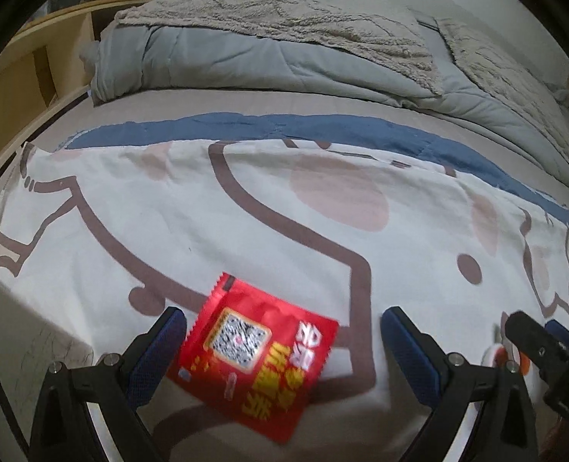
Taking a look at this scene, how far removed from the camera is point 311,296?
0.363ft

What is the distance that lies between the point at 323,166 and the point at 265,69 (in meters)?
0.299

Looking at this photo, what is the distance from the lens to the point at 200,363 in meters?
0.089

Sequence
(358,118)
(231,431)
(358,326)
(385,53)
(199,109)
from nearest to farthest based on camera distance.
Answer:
(231,431), (358,326), (358,118), (199,109), (385,53)

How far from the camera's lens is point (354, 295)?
0.111m

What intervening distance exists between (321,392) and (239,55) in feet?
1.461

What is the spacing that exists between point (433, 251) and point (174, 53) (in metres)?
0.467

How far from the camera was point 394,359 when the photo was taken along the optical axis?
9.0 centimetres

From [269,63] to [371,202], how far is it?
1.092ft

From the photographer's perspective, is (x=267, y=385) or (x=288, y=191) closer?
(x=267, y=385)

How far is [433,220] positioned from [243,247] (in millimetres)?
123

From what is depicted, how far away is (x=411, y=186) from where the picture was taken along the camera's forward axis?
0.460ft

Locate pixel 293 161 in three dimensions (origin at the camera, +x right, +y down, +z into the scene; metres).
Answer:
(0.006, -0.045, 0.148)

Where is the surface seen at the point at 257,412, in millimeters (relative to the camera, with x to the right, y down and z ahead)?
(-11, 76, 77)

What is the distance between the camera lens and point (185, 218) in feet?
0.439

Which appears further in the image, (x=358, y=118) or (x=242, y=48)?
(x=242, y=48)

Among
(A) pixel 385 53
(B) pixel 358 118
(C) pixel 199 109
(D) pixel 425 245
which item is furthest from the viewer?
(A) pixel 385 53

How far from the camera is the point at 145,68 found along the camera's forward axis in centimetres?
30.3

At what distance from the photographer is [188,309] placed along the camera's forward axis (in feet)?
0.342

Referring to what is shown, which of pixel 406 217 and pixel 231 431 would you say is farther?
pixel 406 217

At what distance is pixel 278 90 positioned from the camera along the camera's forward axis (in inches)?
13.73

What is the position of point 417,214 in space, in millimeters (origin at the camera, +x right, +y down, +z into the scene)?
(86, -11, 136)

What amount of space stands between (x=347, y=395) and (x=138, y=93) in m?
0.534
